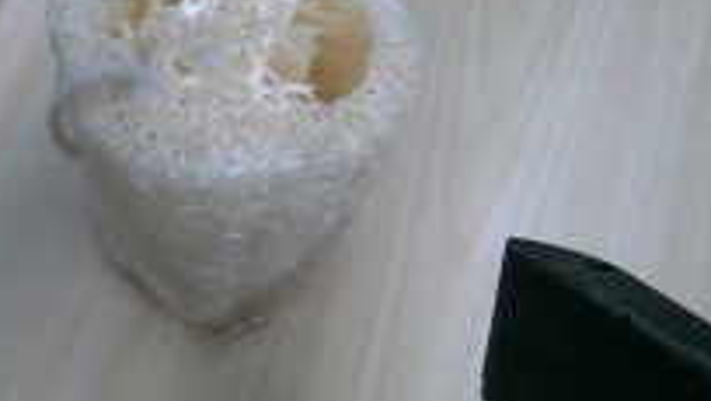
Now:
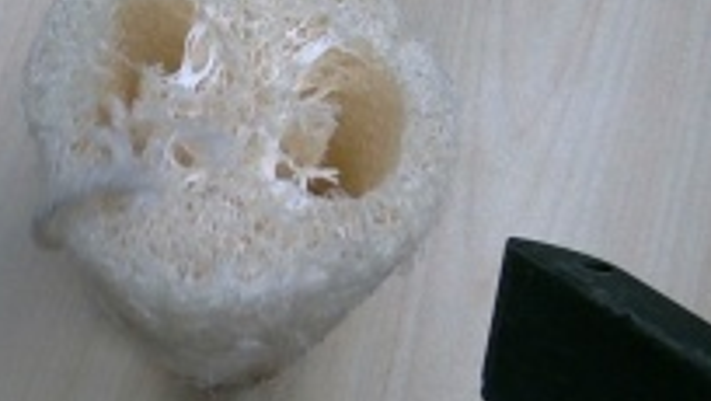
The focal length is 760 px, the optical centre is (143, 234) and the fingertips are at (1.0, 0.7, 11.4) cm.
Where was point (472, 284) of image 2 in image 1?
[449, 249]
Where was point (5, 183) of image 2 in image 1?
[23, 144]
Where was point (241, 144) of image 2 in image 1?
[231, 57]
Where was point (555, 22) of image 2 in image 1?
[530, 19]
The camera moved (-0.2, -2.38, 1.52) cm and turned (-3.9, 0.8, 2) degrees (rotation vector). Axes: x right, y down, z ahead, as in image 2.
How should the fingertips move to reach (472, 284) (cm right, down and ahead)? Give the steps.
In image 1: (449, 249)
Lens distortion: small
With the camera's turn undone = (449, 249) rotated by (3.9, -0.8, -2) degrees = (437, 187)
Shift in y = 187 - 284 = -97 px
Pixels from centre = 187 - 234 = -47 px
Depth = (focal length * move down - pixels from centre * move ahead) / shift = (760 * (-2.38) - (-47) * 1.52) / (-97) = (-1808.8 - (-71.44)) / (-97) = -1737.36 / (-97) = 17.9 cm
Right of the camera = (x - centre x) * depth / focal length = (472 - 143) * 17.9 / 760 = 7.7 cm
Down from the camera = (y - centre y) * depth / focal length = (284 - 234) * 17.9 / 760 = 1.2 cm
Offset = (right, down, depth) - fingertips = (7.7, 1.2, 17.9) - (1.0, 0.7, 11.4) = (6.7, 0.5, 6.5) cm
If I closed now, would that point be between the fingertips? no
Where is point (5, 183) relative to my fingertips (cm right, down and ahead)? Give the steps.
In image 1: (23, 144)
Lens distortion: small
With the camera's turn undone = (23, 144) rotated by (3.9, -0.8, -2) degrees = (7, 95)
Shift in y = 95 - 183 = -88 px
Pixels from centre = 95 - 234 = -139 px
Depth = (focal length * move down - pixels from centre * move ahead) / shift = (760 * (-2.38) - (-139) * 1.52) / (-88) = (-1808.8 - (-211.28)) / (-88) = -1597.52 / (-88) = 18.2 cm
Right of the camera = (x - centre x) * depth / focal length = (5 - 143) * 18.2 / 760 = -3.3 cm
Down from the camera = (y - centre y) * depth / focal length = (183 - 234) * 18.2 / 760 = -1.2 cm
Offset = (right, down, depth) - fingertips = (-3.3, -1.2, 18.2) - (1.0, 0.7, 11.4) = (-4.3, -1.9, 6.8) cm
If I closed now, would that point be between the fingertips? no
